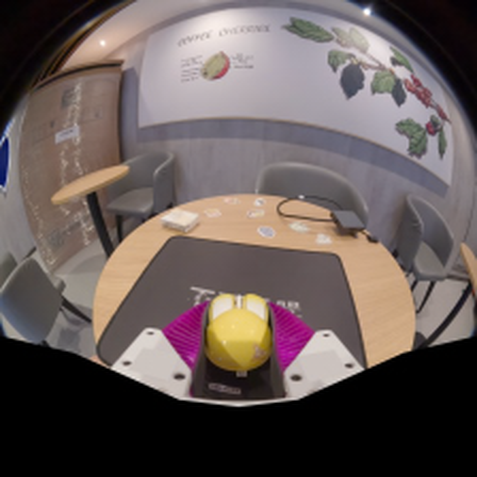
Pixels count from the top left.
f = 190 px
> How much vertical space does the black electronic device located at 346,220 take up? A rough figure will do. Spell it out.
three centimetres
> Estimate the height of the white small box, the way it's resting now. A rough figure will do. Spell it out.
two centimetres
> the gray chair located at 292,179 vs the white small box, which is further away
the gray chair
